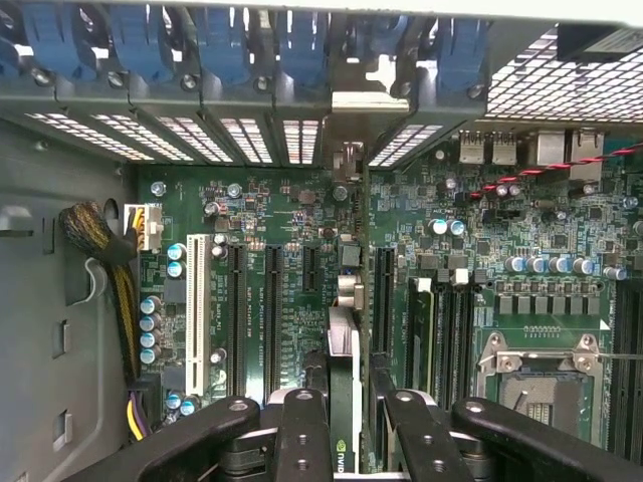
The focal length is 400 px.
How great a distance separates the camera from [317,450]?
7.9cm

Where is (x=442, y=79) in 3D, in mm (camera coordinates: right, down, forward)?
(33, -45, 107)

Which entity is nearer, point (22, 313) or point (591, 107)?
point (22, 313)

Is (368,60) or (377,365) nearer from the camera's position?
(368,60)

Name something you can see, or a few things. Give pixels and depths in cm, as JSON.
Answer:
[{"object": "gpu", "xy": [344, 373], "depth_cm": 13.3}, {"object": "green motherboard", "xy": [502, 231], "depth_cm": 22.6}]

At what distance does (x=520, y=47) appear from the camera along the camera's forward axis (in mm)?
105

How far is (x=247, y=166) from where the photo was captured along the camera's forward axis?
0.218 meters

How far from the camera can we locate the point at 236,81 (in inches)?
4.23

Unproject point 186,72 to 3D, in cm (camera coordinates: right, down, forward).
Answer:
(-3.7, -4.8, 10.9)

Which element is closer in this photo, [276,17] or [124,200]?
[276,17]

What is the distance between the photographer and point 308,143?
159mm

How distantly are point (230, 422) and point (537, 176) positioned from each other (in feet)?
0.684

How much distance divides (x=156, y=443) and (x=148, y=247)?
132 mm

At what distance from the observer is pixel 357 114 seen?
0.120m

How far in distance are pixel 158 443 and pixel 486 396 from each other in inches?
7.90

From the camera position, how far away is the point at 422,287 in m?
0.205

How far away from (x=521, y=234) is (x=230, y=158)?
0.167 m

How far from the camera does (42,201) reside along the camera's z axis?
147 mm
